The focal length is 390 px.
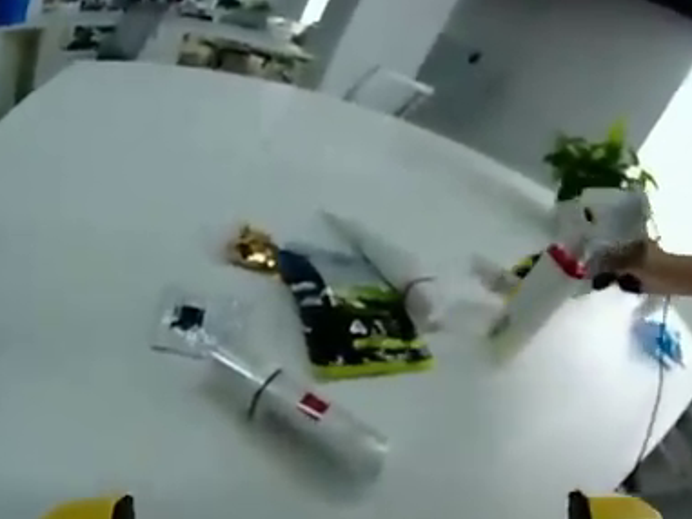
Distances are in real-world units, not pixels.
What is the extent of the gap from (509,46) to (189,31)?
2335mm

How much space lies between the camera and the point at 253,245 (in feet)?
1.12

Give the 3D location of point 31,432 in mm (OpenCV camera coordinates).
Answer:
(-174, 84, 142)

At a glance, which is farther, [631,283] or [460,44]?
[460,44]

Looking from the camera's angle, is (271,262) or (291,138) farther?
(291,138)

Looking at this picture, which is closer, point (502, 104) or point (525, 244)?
point (525, 244)

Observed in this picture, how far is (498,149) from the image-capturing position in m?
2.74

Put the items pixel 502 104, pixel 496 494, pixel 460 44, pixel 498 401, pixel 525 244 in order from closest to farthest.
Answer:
1. pixel 496 494
2. pixel 498 401
3. pixel 525 244
4. pixel 502 104
5. pixel 460 44

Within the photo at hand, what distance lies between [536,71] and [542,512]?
3039 millimetres

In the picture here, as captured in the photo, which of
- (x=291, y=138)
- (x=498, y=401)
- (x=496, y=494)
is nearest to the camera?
(x=496, y=494)

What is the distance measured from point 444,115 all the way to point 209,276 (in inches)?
129.87

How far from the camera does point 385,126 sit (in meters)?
1.06

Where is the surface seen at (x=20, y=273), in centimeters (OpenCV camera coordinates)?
(-24.9, -0.5, 21.8)

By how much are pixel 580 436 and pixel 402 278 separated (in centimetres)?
25.9

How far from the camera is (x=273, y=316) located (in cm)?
29.0

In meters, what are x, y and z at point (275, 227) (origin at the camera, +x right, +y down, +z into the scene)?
(-0.072, -0.034, 0.392)

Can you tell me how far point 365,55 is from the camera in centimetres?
252.9

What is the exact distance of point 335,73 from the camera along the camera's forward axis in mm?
2565

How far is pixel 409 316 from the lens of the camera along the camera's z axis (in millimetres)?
356

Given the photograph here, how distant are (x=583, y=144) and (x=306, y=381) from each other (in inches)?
42.36

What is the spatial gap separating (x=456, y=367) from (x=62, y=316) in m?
0.33

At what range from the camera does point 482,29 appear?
2781 millimetres

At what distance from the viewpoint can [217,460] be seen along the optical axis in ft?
0.60
